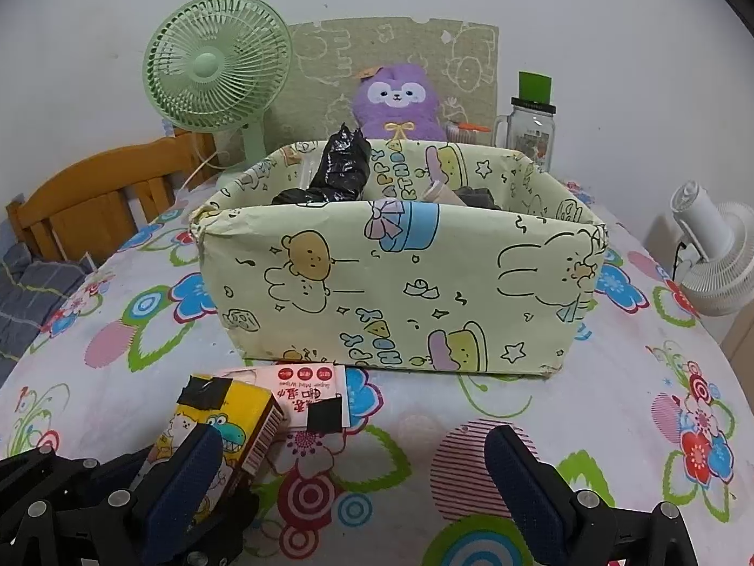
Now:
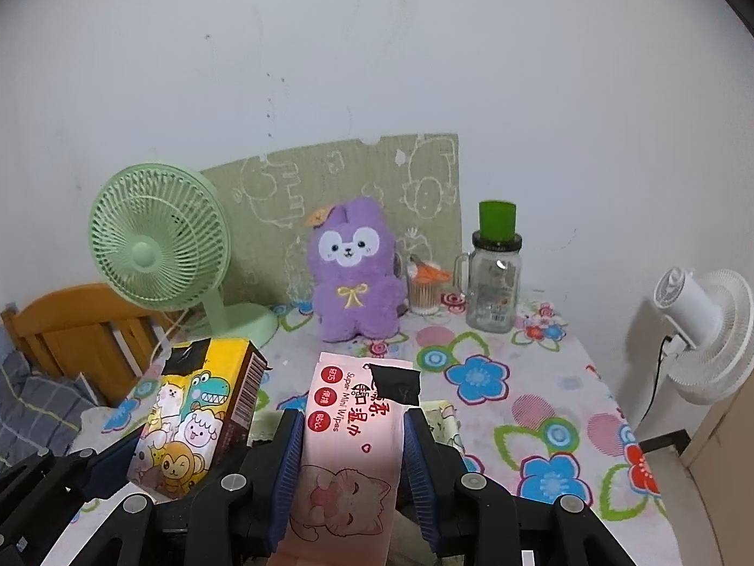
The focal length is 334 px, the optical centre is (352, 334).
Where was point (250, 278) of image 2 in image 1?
[287, 133]
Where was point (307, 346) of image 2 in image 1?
hidden
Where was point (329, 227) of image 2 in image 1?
[378, 79]
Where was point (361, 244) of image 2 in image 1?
[409, 93]
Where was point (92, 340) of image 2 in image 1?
[104, 212]
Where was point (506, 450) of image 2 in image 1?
hidden
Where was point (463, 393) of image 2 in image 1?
hidden
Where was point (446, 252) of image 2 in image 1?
[481, 124]
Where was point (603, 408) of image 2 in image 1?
[637, 250]
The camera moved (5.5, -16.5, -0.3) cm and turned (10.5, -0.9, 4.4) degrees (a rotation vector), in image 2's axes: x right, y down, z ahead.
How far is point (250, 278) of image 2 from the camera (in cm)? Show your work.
Same point in image 1: (287, 133)
Lens distortion: too large to triangulate
Depth by eye ≈ 61.6 cm
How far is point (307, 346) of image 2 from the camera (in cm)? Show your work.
Same point in image 1: hidden, so can't triangulate
Depth by eye ≈ 50.4 cm
